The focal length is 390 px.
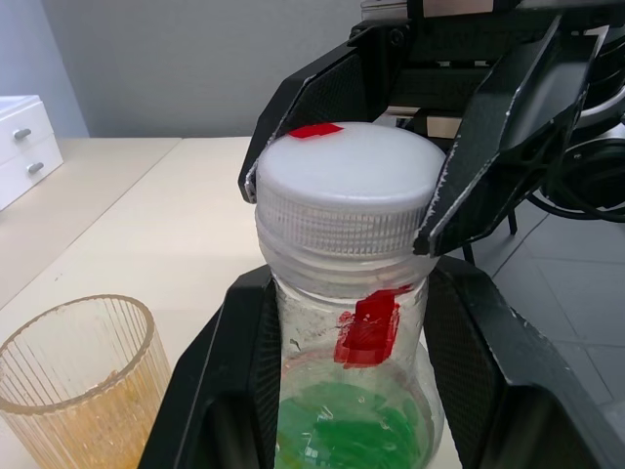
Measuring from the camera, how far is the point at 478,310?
0.209 ft

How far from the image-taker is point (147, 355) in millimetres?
192

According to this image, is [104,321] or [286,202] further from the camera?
[104,321]

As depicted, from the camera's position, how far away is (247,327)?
0.213 ft

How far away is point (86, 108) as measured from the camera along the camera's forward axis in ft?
2.738

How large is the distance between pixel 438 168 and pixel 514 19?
57 mm

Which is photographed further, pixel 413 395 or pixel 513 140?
pixel 413 395

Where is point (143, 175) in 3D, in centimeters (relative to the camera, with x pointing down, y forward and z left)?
(-8.2, 57.6, 25.5)

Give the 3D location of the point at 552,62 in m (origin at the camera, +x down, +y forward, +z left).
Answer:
(-0.036, 0.081, -0.051)

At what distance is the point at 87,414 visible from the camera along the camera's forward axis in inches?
6.79

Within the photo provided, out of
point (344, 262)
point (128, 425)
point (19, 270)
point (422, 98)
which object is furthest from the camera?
point (19, 270)

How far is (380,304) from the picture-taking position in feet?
0.224

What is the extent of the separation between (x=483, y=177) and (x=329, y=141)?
31mm

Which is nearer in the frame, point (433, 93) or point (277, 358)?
point (277, 358)

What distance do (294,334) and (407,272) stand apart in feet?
0.087

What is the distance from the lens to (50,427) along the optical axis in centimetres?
17.0

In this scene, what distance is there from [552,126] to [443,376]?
0.051 meters

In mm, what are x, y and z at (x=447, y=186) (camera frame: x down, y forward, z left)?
(-7, 65, -23)

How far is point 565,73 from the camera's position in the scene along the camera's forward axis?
7.8cm

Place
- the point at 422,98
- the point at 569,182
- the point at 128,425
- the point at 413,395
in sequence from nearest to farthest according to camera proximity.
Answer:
1. the point at 413,395
2. the point at 422,98
3. the point at 128,425
4. the point at 569,182

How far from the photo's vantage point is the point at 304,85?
93 mm
